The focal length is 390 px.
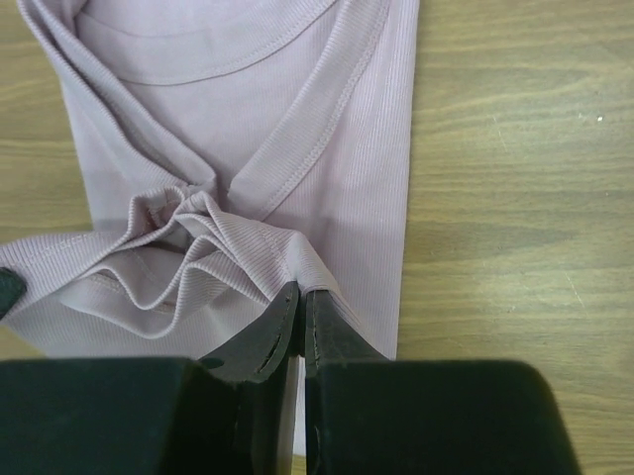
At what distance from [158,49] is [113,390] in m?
0.223

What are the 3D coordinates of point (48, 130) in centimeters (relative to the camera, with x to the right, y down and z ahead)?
(-17.1, -6.9, 24.3)

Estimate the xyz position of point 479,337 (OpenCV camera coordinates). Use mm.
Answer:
(86, 52, 209)

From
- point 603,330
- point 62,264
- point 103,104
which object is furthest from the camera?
point 103,104

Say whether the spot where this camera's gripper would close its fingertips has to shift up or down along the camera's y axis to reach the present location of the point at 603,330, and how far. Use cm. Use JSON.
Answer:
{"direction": "down", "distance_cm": 2.6}

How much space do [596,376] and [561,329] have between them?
3.1 centimetres

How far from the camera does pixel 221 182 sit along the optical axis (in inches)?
8.49

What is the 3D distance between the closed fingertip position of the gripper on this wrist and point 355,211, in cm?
6.6

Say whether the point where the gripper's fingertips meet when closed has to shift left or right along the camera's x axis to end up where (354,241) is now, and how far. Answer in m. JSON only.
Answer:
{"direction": "right", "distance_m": 0.023}

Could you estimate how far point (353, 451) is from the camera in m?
0.029

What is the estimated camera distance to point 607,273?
187 mm

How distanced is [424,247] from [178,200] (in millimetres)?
131

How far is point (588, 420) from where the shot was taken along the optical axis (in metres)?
0.205

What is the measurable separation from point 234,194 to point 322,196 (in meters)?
0.046

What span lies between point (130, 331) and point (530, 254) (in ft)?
0.659

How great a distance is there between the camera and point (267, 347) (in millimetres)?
85

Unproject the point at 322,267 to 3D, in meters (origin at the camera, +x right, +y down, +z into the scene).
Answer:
(0.001, 0.011, 0.155)

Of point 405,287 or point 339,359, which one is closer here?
point 339,359

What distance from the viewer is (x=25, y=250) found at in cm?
16.3

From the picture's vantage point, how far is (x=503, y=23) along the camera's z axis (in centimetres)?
17.3

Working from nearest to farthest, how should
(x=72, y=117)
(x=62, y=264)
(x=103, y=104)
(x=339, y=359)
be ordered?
1. (x=339, y=359)
2. (x=62, y=264)
3. (x=103, y=104)
4. (x=72, y=117)

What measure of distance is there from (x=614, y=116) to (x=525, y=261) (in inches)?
2.95

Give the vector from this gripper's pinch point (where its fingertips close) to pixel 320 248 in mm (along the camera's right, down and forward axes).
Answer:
(6, -15, 58)

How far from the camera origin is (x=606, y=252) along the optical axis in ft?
0.606

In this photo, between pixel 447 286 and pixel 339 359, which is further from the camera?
pixel 447 286

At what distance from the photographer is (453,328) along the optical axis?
0.693 feet
